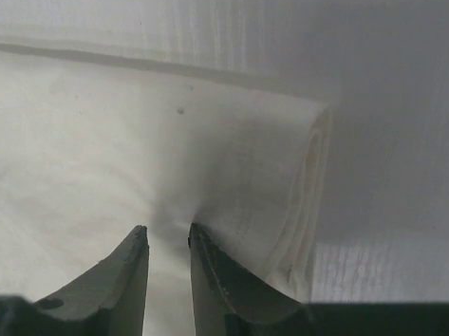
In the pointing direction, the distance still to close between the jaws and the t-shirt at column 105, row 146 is 2.9 cm.
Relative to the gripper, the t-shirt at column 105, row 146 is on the left.
